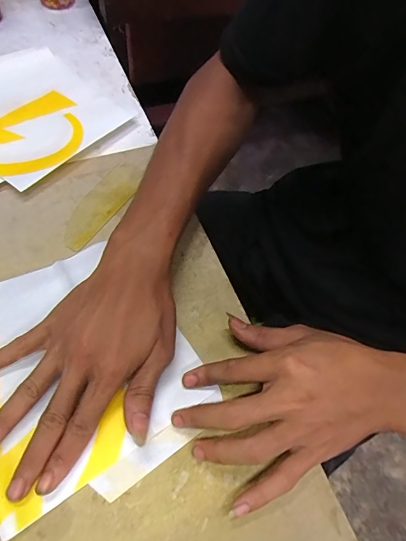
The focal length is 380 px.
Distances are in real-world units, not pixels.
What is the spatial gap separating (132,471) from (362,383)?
17.5 cm

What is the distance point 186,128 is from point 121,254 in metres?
0.137

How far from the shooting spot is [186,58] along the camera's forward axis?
67.3 centimetres

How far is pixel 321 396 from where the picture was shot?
0.888ft

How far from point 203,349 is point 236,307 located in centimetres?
5.0

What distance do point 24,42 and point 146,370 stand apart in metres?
0.557

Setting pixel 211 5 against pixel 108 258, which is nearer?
pixel 108 258

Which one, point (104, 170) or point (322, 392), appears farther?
point (104, 170)

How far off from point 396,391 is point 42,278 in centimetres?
30.0

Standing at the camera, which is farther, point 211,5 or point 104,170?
point 211,5

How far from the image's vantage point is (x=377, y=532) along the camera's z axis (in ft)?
2.857

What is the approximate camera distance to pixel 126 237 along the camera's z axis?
30.3 centimetres

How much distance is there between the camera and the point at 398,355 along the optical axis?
0.293m

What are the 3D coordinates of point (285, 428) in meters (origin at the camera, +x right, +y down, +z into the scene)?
(0.055, 0.105, 0.265)

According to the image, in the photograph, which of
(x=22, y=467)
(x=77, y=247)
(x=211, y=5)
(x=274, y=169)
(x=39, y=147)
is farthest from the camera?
(x=274, y=169)

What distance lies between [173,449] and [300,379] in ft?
0.353

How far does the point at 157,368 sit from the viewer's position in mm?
290

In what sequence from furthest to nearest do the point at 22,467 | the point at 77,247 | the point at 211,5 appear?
the point at 211,5 → the point at 77,247 → the point at 22,467

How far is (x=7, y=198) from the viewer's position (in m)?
0.398

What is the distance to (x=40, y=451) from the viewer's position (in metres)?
0.268

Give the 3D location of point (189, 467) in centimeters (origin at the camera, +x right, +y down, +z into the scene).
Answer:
(-1.0, 14.0, 28.7)

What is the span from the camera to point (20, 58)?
507mm

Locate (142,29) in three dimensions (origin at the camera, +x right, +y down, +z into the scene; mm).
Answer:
(-98, -393, 592)
